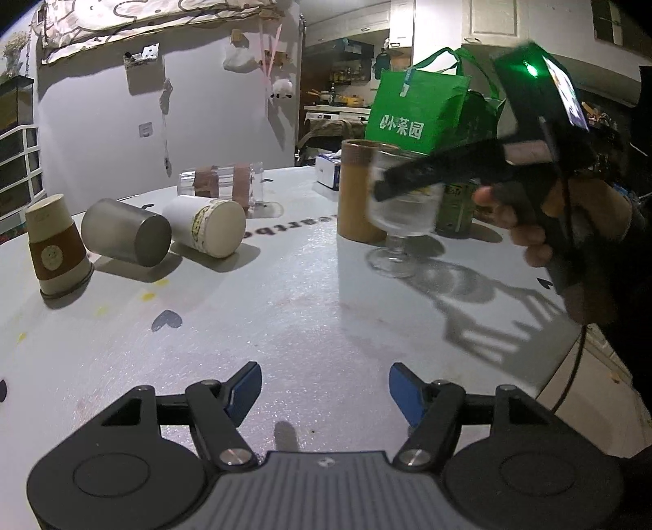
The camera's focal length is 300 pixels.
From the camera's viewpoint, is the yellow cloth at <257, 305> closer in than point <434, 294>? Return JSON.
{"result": null}

Find the white table. Give the pixel, then the depth in centimetres. Return JSON.
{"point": [285, 310], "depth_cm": 26}

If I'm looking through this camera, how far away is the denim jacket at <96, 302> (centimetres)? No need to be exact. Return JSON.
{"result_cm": null}

Estimate the camera's range to the tall brown paper cup at <359, 190>. Answer in centimetres. No need to be exact. Return JSON.
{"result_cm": 34}

